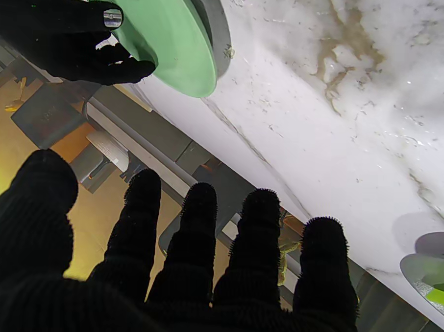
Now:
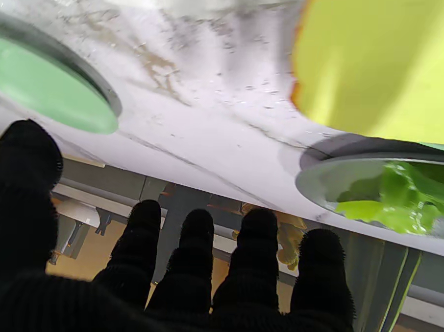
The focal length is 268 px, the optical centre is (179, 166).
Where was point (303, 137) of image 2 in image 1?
out of view
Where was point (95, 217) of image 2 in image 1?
[124, 161]
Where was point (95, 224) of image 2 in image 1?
[122, 167]
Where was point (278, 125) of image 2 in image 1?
out of view
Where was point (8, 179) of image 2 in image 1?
on the gripper
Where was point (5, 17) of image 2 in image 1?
out of view
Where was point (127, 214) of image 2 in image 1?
[158, 171]
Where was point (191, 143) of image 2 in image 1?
[289, 146]
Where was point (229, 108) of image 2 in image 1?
[403, 146]
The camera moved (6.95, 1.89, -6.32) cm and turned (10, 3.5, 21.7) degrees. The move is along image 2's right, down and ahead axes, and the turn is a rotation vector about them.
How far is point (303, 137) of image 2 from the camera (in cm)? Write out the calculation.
Same point in image 1: out of view, so can't triangulate
Estimated depth ≈ 22.5 cm
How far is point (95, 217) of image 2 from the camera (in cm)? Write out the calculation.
Same point in image 1: (124, 161)
Lens distortion: small
With the camera's turn undone = (124, 161) rotated by (-10, -3.5, -21.7) degrees = (117, 232)
Disparity in x = 117 - 95 = 22 px
Pixels from centre = 117 - 179 = -62 px
Depth = (focal length · move right - pixels from centre · move ahead) / disparity = (268 · 6.95 - (-62) · (-6.32)) / 22 = (1862.6 - 391.84) / 22 = 1470.76 / 22 = 66.9 cm
